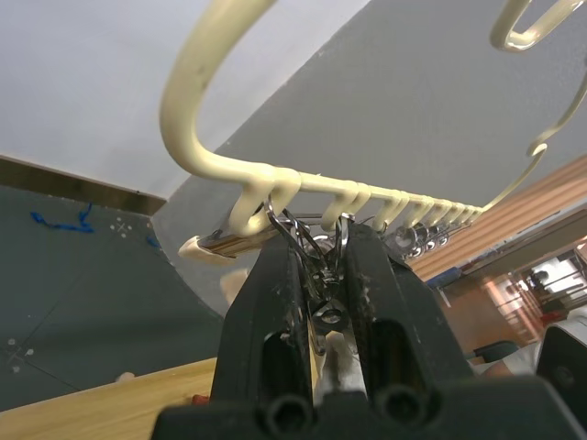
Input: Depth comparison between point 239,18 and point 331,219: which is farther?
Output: point 331,219
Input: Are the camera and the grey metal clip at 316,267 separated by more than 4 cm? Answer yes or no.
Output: yes
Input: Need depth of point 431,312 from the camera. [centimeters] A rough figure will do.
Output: 7
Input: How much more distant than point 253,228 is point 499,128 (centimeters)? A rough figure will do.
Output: 62
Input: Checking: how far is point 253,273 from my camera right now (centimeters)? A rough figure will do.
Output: 8
